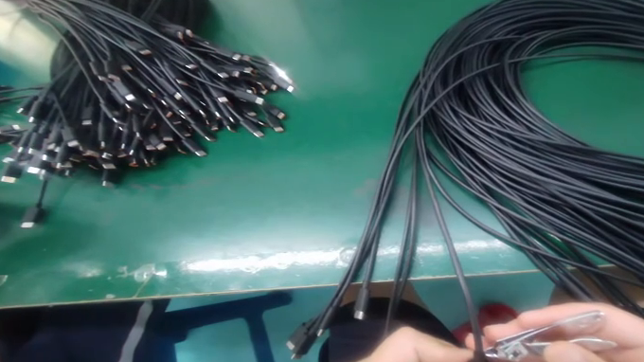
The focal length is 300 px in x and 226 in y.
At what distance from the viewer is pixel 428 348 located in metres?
0.126

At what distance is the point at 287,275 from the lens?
247mm

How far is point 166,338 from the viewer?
0.599m

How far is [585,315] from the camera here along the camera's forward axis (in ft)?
0.339

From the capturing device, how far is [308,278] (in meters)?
0.239

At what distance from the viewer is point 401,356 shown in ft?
0.412

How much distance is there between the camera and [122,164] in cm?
37.8

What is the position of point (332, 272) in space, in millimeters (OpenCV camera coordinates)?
(9, 96, 233)

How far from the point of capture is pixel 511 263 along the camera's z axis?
18.2 centimetres

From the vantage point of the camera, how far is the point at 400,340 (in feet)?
0.435
